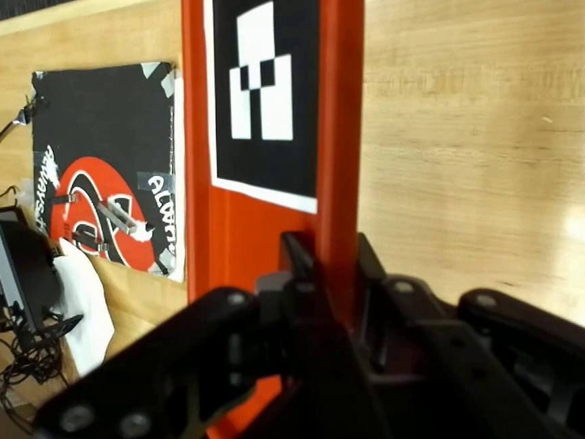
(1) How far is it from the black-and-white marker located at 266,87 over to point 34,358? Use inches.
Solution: About 25.6 in, straight-line.
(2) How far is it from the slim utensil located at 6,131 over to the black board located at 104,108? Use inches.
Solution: About 10.5 in, straight-line.
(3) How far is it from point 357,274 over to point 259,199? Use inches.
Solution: About 2.6 in, straight-line.
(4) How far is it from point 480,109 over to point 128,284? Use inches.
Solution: About 16.0 in, straight-line.
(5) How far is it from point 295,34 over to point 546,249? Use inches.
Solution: About 8.5 in, straight-line.
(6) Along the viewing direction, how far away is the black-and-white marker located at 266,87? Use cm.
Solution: 18.4 cm, roughly.
